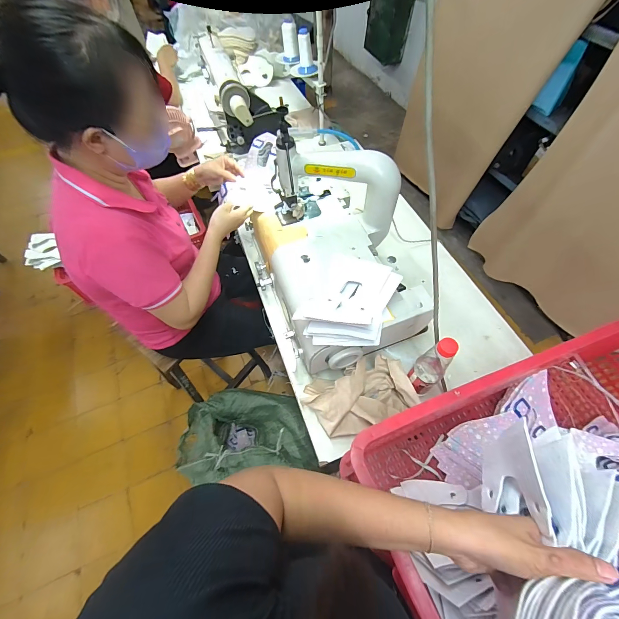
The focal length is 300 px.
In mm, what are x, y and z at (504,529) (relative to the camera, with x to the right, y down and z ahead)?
(184, 208, 283)

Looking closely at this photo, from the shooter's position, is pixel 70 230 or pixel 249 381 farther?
pixel 249 381

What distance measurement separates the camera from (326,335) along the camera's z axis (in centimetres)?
53.6

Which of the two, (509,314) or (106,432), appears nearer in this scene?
(106,432)

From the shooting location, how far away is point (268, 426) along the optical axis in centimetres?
100.1

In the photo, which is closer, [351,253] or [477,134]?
[351,253]

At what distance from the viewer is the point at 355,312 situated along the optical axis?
0.54 meters

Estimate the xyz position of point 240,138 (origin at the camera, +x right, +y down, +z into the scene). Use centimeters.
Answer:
(-25.8, -63.8, 114.4)

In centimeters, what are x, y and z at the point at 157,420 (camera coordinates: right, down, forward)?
(-72.4, 53.2, 145.9)

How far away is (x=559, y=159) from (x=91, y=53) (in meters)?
1.47

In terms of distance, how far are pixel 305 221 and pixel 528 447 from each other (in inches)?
24.19

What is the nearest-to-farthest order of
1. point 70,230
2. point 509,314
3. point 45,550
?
point 70,230
point 45,550
point 509,314

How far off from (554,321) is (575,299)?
13.7 cm

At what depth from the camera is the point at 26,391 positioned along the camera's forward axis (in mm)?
1449

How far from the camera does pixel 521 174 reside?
138.7 cm

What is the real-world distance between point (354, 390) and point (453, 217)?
156.4cm

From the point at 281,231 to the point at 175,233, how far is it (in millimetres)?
237

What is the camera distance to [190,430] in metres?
1.05

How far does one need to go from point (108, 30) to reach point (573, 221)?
1555mm

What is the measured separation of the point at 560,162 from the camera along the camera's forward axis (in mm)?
1151

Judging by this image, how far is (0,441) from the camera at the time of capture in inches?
52.72

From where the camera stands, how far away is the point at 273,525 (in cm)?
25.0

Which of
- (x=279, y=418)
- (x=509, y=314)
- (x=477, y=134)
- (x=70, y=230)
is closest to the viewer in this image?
(x=70, y=230)
